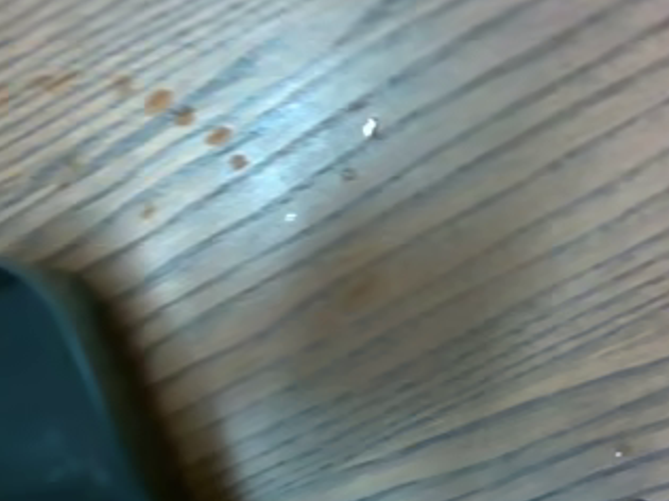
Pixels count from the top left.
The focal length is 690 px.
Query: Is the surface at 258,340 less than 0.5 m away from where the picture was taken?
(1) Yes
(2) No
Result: 1
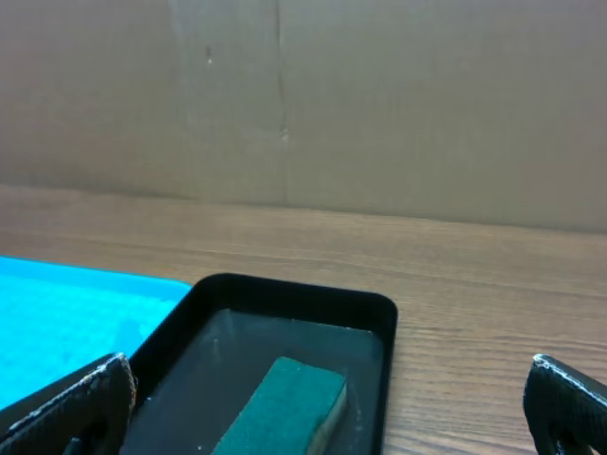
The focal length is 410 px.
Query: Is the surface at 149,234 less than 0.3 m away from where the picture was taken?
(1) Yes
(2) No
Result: 2
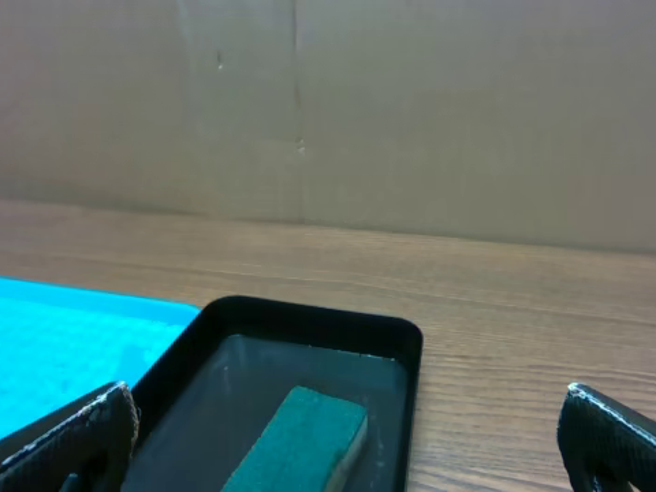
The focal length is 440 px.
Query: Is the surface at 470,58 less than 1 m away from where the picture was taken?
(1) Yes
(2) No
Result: 1
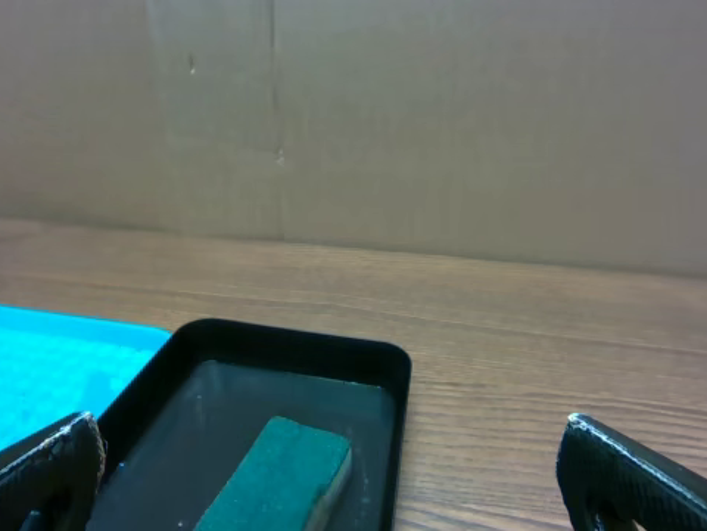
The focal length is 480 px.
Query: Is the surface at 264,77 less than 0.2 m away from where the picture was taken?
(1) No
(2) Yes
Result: 1
